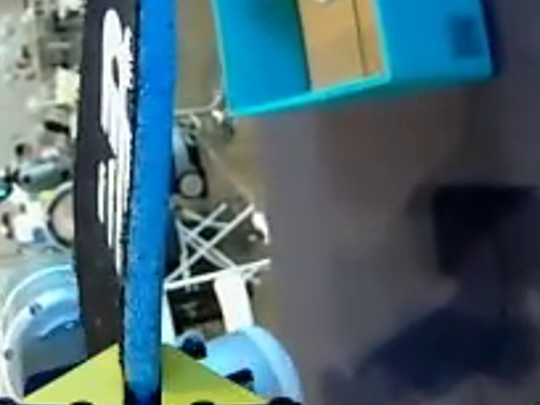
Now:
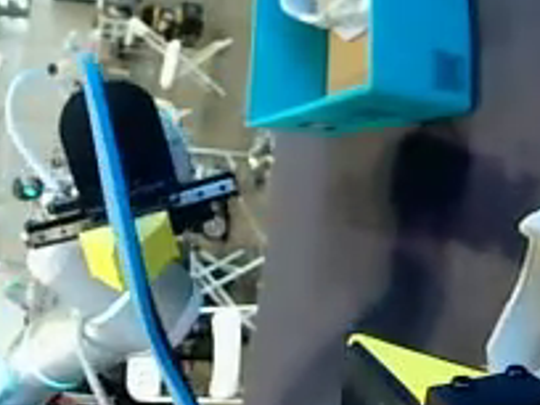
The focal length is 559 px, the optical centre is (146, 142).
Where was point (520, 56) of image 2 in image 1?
out of view
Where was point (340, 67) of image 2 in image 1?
[317, 31]
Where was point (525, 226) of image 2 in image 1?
out of view
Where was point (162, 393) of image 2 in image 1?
hidden
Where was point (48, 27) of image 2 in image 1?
out of view
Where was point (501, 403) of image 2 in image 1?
on the gripper
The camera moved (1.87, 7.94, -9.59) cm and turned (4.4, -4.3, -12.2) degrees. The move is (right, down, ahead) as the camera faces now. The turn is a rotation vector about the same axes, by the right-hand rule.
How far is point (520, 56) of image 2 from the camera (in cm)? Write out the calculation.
In image 1: out of view, so can't triangulate
Depth by eye ≈ 46.4 cm
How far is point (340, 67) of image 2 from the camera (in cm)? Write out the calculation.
In image 1: (317, 31)
Lens distortion: too large to triangulate
Depth by eye ≈ 85.4 cm
